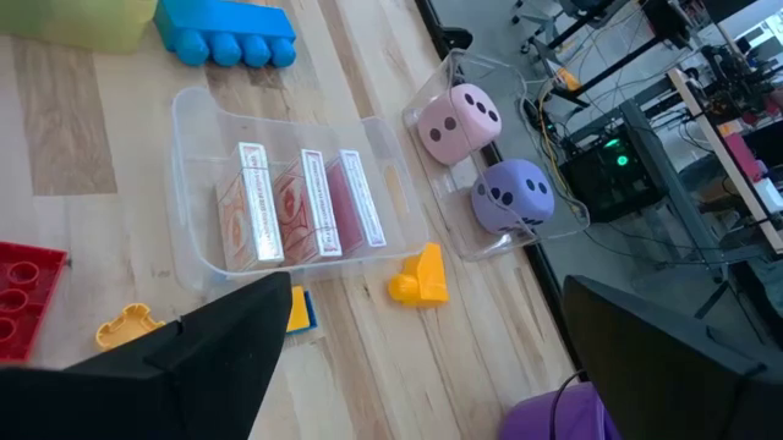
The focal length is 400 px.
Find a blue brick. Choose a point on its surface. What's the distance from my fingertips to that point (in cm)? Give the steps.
Where the fingertips would meet: pixel (430, 289), depth ≈ 10.9 cm
Blue brick: pixel (229, 31), depth ≈ 37.7 cm
Forward = object depth - fingertip depth = 37.7 - 10.9 = 26.8 cm
Right of the fingertips ≈ -16.5 cm
Down from the fingertips ≈ -20.0 cm
Straight-line distance = √(forward² + right² + down²) = √(26.8² + (-16.5)² + (-20.0)²) = 37.3 cm
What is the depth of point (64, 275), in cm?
25.3
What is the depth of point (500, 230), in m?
0.526
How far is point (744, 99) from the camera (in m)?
2.507
